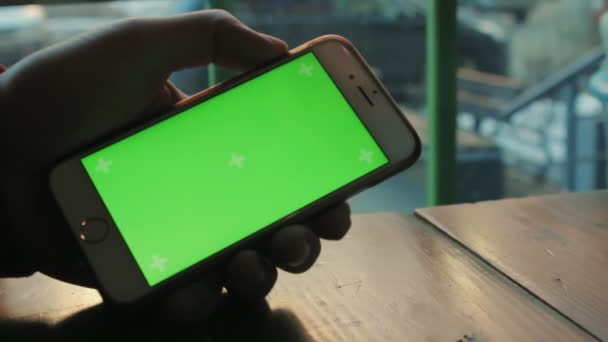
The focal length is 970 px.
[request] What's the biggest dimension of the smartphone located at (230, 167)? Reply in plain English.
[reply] It's 13.6 cm long.
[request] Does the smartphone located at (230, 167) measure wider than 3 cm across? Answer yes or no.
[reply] yes
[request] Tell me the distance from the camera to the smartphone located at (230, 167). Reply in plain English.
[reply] It's roughly 38.3 cm from the lens.
